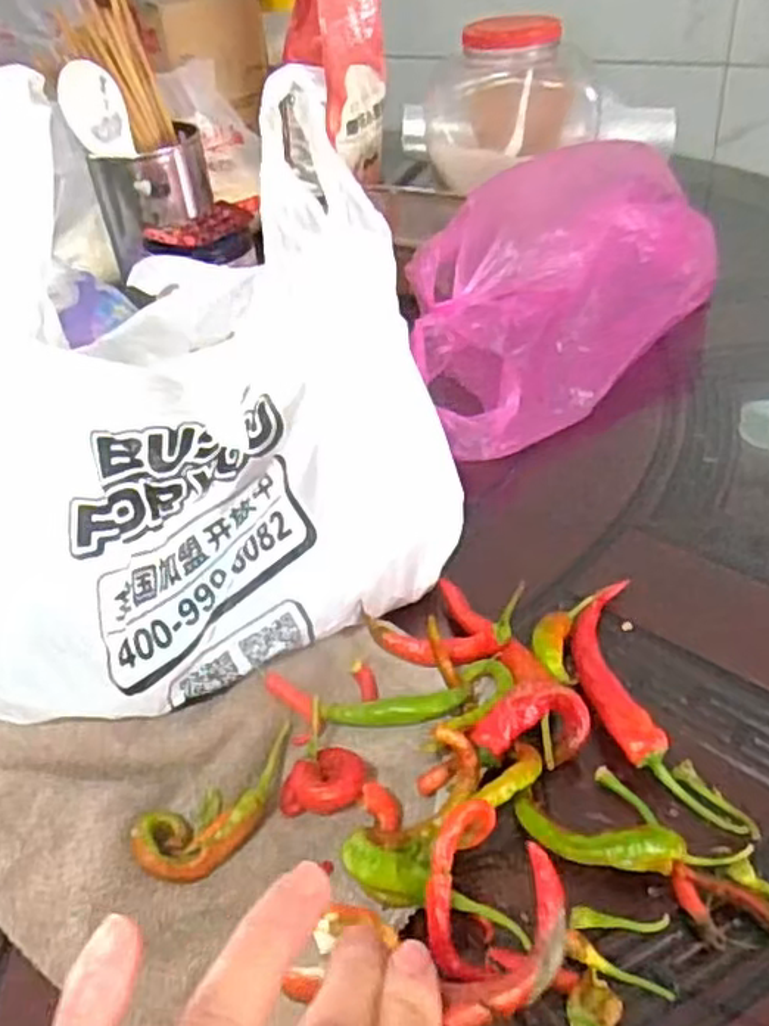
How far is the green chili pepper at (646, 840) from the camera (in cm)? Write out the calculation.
Edge pixels: (513, 810), (744, 860)
Physical size ≈ 9.9 cm
Size in pixels = √((744 - 513)² + (860 - 810)²) = 236 px
Focal length ≈ 880 px
Depth = focal length · physical size / size in pixels = 880 · 9.9 / 236 = 36.9 cm
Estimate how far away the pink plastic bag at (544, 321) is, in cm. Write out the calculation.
Edge pixels: (422, 378), (689, 198)
Physical size ≈ 24.7 cm
Size in pixels = √((689 - 422)² + (378 - 198)²) = 322 px
Depth = focal length · physical size / size in pixels = 880 · 24.7 / 322 = 67.5 cm
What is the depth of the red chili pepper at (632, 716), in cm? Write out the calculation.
Edge pixels: (615, 583), (750, 838)
Physical size ≈ 14.2 cm
Size in pixels = √((750 - 615)² + (838 - 583)²) = 289 px
Depth = focal length · physical size / size in pixels = 880 · 14.2 / 289 = 43.2 cm
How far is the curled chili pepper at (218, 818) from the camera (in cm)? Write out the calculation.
Edge pixels: (129, 848), (288, 745)
Physical size ≈ 8.4 cm
Size in pixels = √((288 - 129)² + (848 - 745)²) = 189 px
Depth = focal length · physical size / size in pixels = 880 · 8.4 / 189 = 39.1 cm
